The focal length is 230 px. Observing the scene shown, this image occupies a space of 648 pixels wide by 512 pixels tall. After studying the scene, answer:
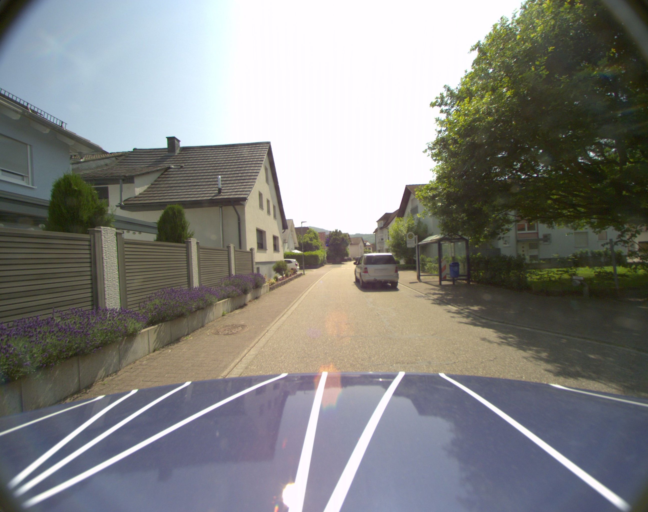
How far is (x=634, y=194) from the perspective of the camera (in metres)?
7.40

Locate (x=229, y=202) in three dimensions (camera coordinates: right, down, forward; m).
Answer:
(-4.46, -2.59, 10.60)

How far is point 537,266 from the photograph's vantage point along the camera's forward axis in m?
18.7

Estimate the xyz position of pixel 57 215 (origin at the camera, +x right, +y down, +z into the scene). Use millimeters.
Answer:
(-4039, -648, 3433)

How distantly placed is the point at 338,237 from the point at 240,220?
4311 cm

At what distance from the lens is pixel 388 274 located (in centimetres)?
1027

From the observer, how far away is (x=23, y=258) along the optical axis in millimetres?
2797

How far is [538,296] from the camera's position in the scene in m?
7.79

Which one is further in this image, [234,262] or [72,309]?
[234,262]

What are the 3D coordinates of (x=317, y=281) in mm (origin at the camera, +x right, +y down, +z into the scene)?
(-538, 1613, 16055)

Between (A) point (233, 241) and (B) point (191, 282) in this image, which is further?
(A) point (233, 241)

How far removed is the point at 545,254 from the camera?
22573mm

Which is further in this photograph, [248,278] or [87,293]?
[248,278]

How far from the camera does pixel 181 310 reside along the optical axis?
14.7 ft

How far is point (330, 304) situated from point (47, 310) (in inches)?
264

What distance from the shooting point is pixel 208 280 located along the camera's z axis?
6808 millimetres

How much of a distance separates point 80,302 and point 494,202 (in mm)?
10568

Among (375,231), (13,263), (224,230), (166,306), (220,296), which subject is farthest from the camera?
(375,231)

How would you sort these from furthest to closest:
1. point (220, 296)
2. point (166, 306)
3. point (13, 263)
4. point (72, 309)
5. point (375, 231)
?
point (375, 231)
point (220, 296)
point (166, 306)
point (72, 309)
point (13, 263)

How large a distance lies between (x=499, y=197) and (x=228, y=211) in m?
11.5

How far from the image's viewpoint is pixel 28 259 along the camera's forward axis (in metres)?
2.85

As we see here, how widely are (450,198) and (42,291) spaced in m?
11.1

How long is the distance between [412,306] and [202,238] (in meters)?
10.2
